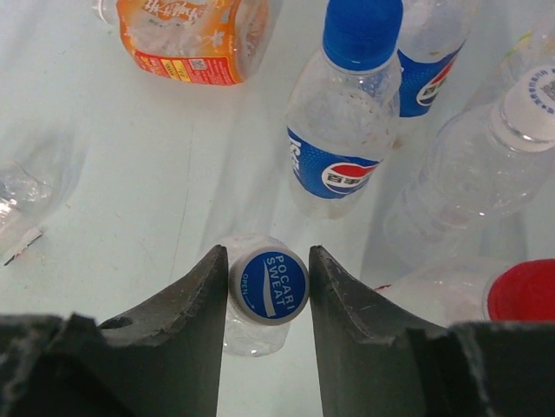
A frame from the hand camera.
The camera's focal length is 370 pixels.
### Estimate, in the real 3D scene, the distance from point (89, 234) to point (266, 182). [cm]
About 18.0 centimetres apart.

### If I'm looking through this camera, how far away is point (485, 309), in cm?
Point (485, 309) sits about 13.4 centimetres away.

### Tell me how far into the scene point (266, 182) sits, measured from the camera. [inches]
Approximately 14.6 inches.

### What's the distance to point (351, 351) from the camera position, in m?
The camera is 0.065 metres from point (351, 351).

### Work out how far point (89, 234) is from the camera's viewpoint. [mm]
I'd estimate 360 millimetres.

